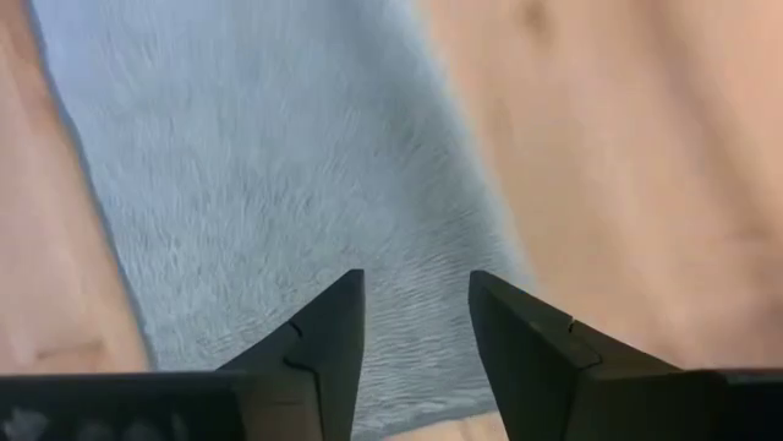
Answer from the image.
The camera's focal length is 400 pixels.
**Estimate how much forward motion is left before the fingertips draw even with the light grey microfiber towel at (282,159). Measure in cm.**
6 cm

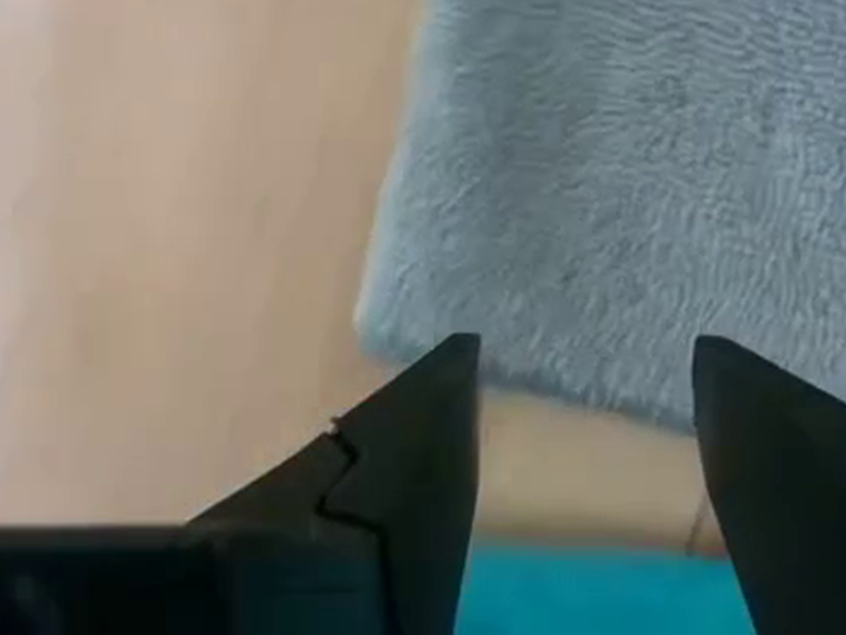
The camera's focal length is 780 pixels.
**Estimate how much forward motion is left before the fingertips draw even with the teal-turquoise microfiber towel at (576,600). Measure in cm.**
3 cm

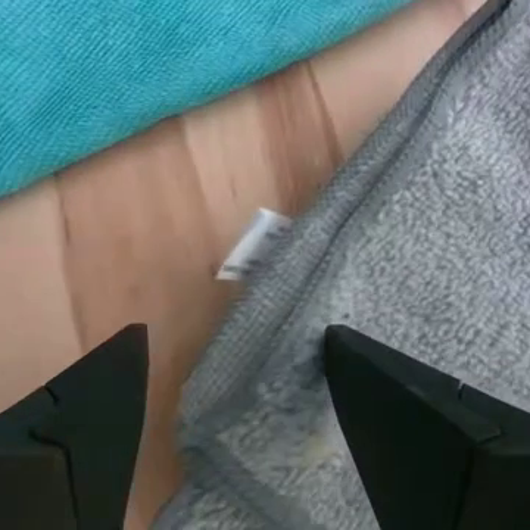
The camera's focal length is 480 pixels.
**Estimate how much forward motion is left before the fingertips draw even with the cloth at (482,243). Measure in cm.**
2 cm

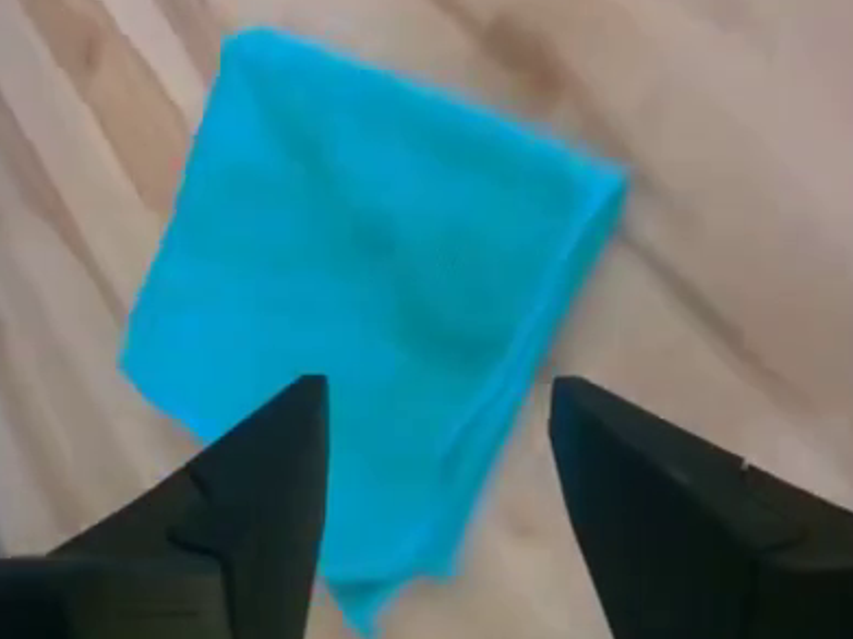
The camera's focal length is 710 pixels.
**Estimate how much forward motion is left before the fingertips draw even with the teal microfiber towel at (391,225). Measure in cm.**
11 cm

